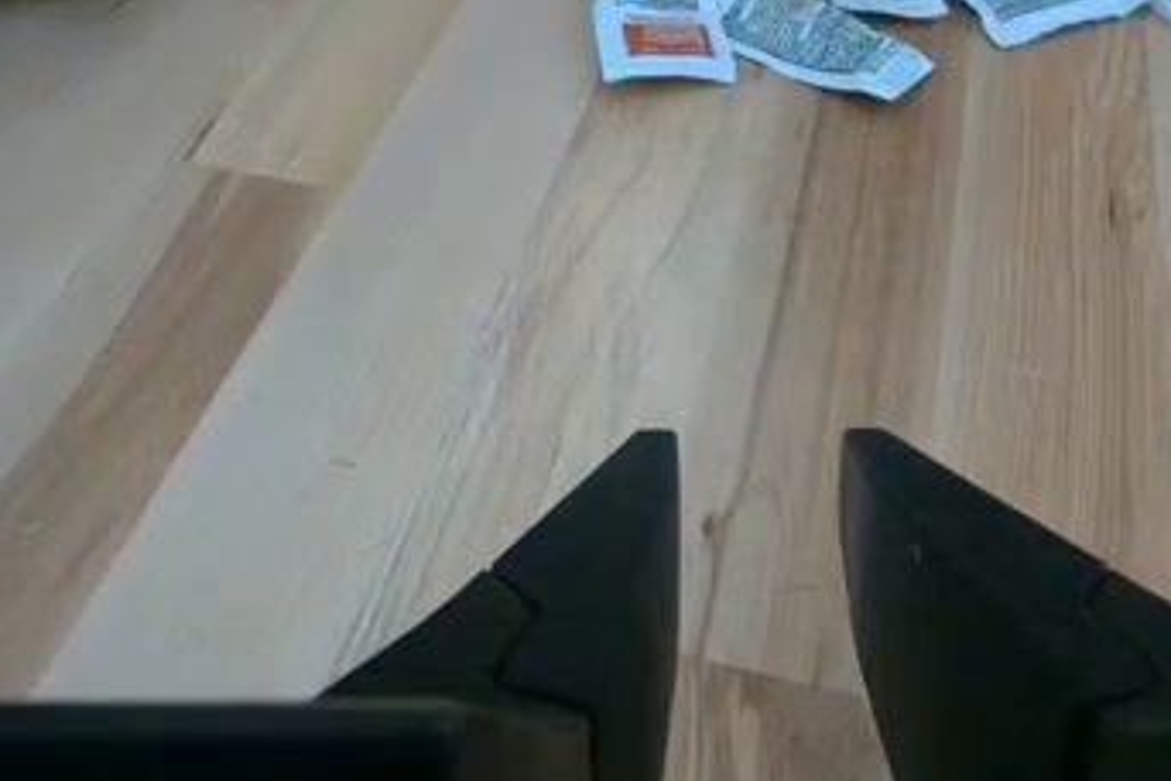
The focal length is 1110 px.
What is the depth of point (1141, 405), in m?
0.211
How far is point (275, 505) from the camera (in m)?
0.195
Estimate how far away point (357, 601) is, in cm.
18.3
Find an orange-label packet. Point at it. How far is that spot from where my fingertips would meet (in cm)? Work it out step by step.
Where the fingertips would meet: at (767, 489), depth ≈ 11.0 cm
Orange-label packet: at (652, 11), depth ≈ 29.0 cm
Ahead = object depth − fingertip depth = 29.0 − 11.0 = 18.0 cm
Right of the fingertips ≈ -1.3 cm
Down from the fingertips ≈ -9.3 cm
Distance = √(ahead² + right² + down²) = √(18.0² + (-1.3)² + (-9.3)²) = 20.3 cm
